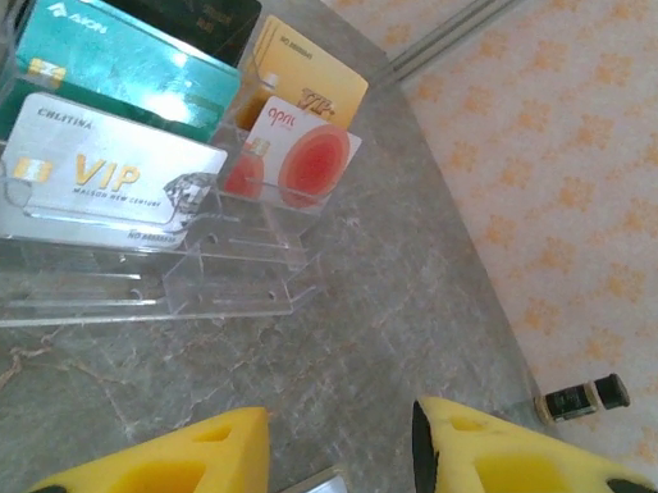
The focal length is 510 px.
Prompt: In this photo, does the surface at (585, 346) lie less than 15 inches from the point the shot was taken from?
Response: No.

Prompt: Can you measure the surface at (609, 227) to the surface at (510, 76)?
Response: 11.2 inches.

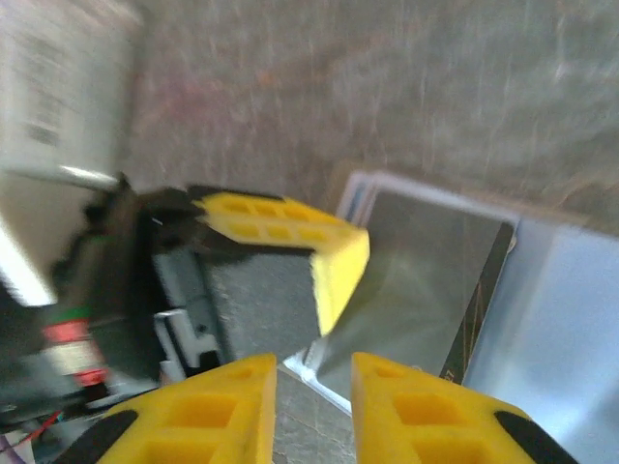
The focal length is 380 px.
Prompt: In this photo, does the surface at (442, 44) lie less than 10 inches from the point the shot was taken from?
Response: Yes.

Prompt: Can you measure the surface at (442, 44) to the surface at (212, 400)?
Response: 6.3 inches.

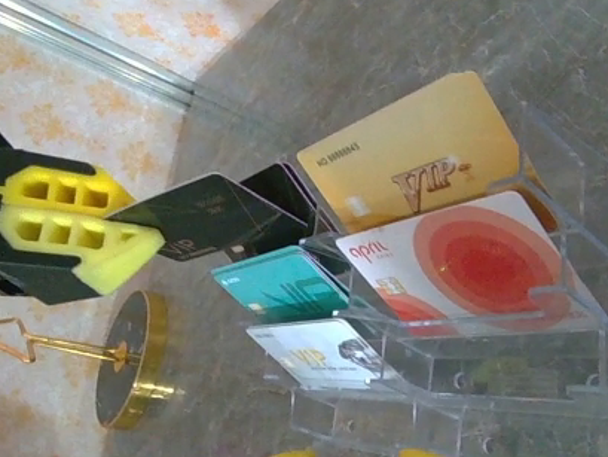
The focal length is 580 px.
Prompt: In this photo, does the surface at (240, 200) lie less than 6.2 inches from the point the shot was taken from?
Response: No.

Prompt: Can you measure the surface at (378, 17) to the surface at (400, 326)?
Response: 11.6 inches.

